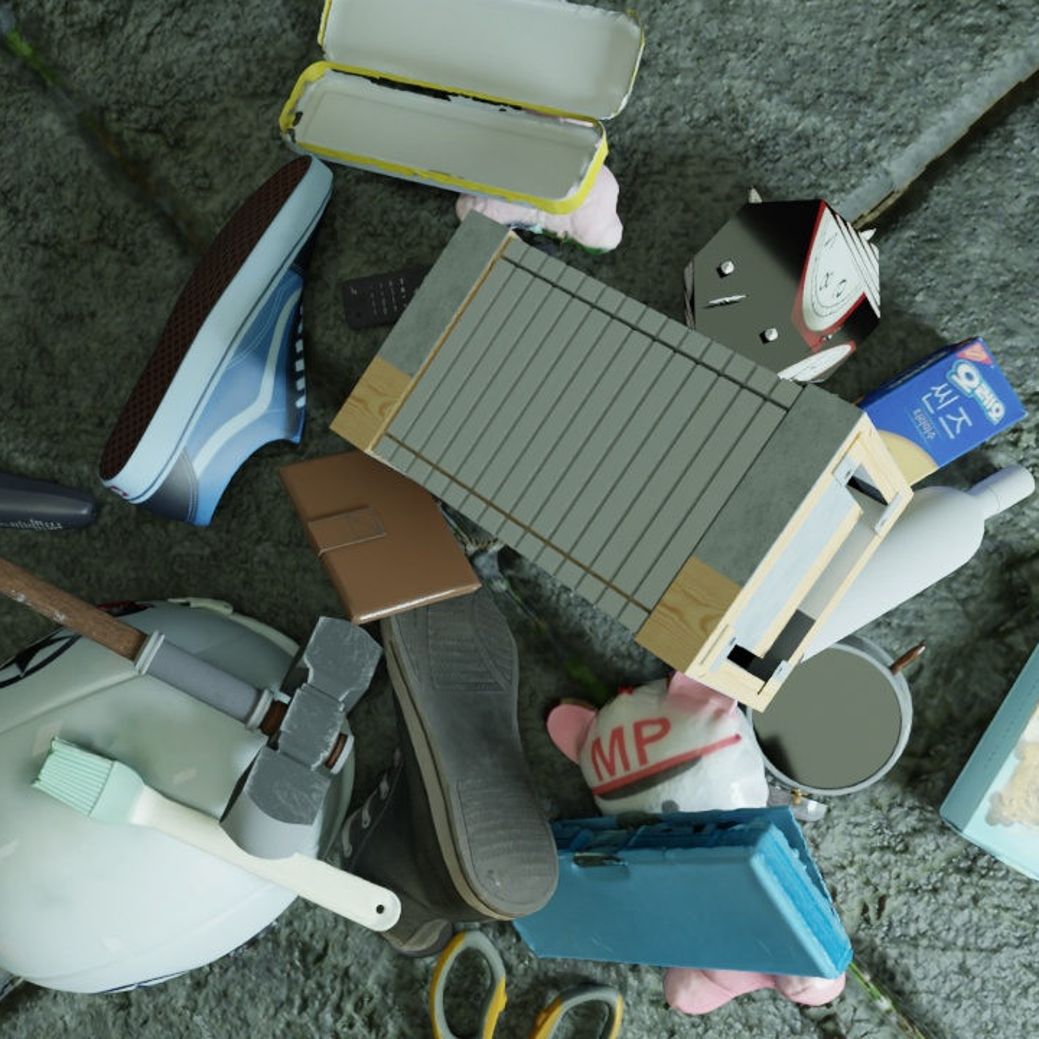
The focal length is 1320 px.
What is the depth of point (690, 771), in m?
0.750
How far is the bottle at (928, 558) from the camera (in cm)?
77.9
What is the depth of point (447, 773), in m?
0.762
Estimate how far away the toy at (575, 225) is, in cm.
81.3
